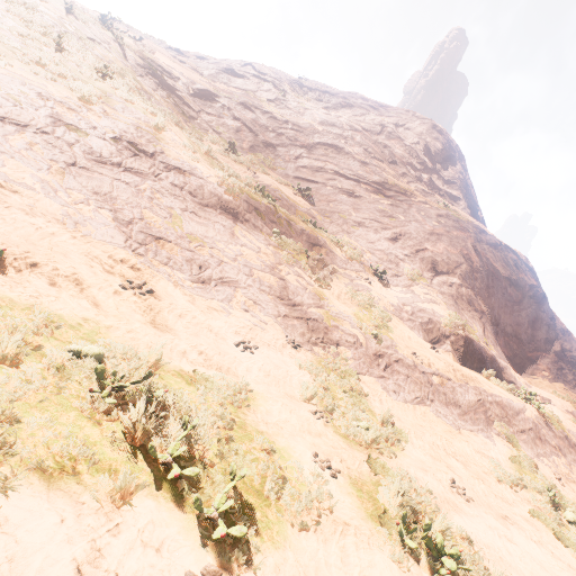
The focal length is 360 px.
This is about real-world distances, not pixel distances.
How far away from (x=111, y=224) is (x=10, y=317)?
480 cm

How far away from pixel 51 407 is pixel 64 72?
1378 cm

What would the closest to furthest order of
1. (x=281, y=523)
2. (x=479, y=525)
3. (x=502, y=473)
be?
1. (x=281, y=523)
2. (x=479, y=525)
3. (x=502, y=473)

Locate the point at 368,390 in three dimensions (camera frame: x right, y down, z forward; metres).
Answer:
(2.30, 2.92, 9.93)

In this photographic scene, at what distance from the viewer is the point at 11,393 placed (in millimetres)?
3912

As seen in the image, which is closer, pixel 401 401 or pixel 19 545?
pixel 19 545

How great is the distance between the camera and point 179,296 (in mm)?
8911

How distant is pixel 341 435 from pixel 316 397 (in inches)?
48.1

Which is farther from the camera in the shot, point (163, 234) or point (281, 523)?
point (163, 234)

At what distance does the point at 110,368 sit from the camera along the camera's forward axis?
17.1 feet

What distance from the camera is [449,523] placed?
207 inches

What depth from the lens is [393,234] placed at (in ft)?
64.6

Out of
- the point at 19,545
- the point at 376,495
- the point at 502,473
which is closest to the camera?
the point at 19,545

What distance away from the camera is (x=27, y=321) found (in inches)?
216

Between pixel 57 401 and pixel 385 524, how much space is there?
4640 millimetres

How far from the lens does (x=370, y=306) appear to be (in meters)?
13.3

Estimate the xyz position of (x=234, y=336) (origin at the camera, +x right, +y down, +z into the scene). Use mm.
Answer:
(-1270, 1198, 8732)

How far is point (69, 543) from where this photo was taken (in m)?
2.84

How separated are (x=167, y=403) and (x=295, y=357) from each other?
16.3 ft

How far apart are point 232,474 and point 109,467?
1276 millimetres

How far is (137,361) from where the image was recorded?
18.4ft

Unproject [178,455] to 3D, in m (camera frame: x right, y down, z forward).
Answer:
(-1.24, 1.90, 4.06)

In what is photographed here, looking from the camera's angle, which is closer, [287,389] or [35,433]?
[35,433]
